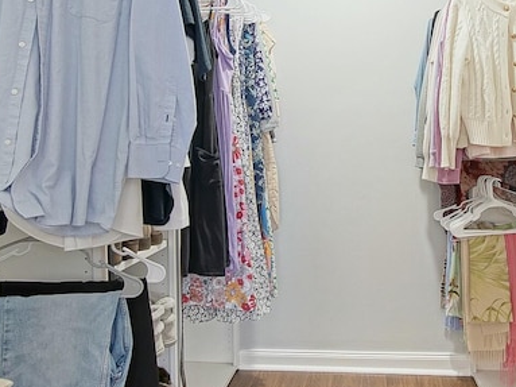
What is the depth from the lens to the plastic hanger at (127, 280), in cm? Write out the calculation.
Edges: (81, 253), (144, 283)
Actual span across the view ≈ 16.5 cm
Apparent span = √((144 − 81)² + (283 − 253)²) = 70 px
Focal length ≈ 570 px
Distance from the camera = focal length × actual span ÷ apparent span = 570 × 16.5 ÷ 70 = 134.4 cm
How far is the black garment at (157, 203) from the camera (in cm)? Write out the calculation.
Edges: (157, 181), (157, 226)
Actual span across the view ≈ 10.1 cm
Apparent span = 226 − 181 = 45 px
Distance from the camera = focal length × actual span ÷ apparent span = 570 × 10.1 ÷ 45 = 127.9 cm
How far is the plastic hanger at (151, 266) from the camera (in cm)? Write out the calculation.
Edges: (115, 266), (166, 276)
Actual span across the view ≈ 13.8 cm
Apparent span = √((166 − 115)² + (276 − 266)²) = 52 px
Distance from the camera = focal length × actual span ÷ apparent span = 570 × 13.8 ÷ 52 = 151.3 cm
